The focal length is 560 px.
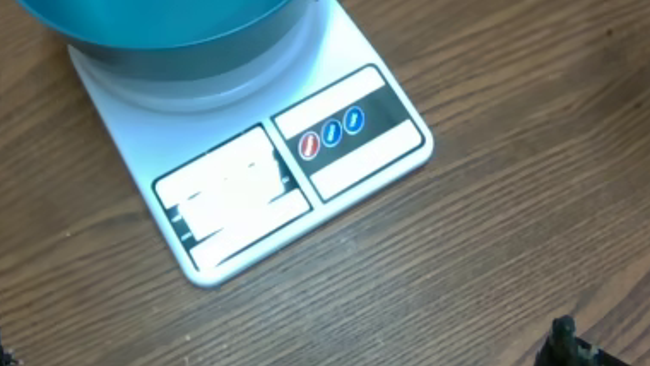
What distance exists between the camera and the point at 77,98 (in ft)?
1.055

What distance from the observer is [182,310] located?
0.937ft

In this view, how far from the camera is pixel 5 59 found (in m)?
0.328

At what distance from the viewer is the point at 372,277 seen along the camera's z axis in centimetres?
29.7

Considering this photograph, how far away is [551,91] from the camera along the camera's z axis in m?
0.340

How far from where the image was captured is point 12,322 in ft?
0.911

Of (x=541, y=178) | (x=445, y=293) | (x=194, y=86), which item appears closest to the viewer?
(x=194, y=86)

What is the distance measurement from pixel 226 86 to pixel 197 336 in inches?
5.08

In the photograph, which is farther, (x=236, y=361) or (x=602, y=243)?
(x=602, y=243)

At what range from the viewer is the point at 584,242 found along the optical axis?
1.019 ft

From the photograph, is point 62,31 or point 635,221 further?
point 635,221

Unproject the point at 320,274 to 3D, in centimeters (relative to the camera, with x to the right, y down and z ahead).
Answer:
(-0.3, 4.8, 29.6)

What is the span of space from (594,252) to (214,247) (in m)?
0.201

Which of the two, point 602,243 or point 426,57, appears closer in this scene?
point 602,243

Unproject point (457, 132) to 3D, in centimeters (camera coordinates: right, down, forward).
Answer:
(7.6, -2.9, 32.8)

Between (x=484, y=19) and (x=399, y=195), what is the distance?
0.433ft

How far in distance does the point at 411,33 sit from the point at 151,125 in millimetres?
169

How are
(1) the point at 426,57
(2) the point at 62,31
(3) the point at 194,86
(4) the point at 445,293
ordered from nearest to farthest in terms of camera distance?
(2) the point at 62,31 < (3) the point at 194,86 < (4) the point at 445,293 < (1) the point at 426,57

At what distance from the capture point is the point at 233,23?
0.298 m

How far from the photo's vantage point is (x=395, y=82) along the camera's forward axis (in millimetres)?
314

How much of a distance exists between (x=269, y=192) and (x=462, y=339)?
12.3cm

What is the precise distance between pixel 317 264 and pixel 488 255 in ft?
0.299

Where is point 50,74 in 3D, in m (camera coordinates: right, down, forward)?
(-0.169, -0.067, 0.326)
